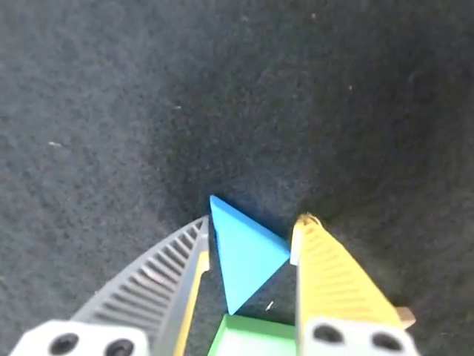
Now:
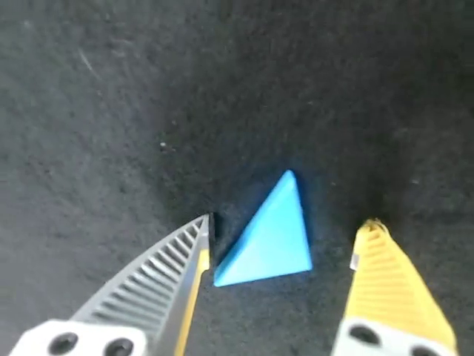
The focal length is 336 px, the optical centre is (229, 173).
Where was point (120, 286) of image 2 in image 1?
on the gripper
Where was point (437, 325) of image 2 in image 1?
on the gripper
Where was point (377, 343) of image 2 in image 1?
on the gripper
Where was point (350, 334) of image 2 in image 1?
on the gripper
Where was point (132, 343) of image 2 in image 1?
on the gripper
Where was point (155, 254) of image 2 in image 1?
on the gripper
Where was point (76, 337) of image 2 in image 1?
on the gripper
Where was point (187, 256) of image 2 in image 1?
on the gripper
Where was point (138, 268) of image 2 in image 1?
on the gripper
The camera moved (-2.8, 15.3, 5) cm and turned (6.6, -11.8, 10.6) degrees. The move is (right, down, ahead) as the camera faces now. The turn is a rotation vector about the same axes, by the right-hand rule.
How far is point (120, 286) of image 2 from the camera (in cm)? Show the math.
Match in image 1: it moves with the camera, so can't triangulate
Estimated depth ≈ 9.1 cm
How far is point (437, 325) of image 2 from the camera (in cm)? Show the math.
Match in image 1: it moves with the camera, so can't triangulate
Estimated depth ≈ 7.7 cm
